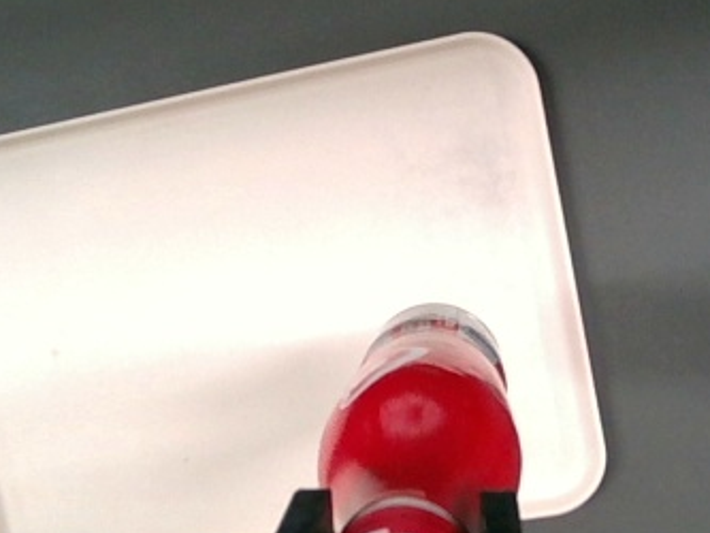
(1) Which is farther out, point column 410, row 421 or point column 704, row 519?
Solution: Point column 704, row 519
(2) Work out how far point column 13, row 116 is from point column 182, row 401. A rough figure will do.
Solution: 19 cm
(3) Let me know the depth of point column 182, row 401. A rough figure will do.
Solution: 49 cm
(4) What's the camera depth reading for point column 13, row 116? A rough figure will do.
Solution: 49 cm
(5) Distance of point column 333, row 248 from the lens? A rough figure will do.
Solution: 46 cm
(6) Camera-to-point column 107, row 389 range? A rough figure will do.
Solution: 50 cm
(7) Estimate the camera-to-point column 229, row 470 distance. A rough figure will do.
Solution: 49 cm
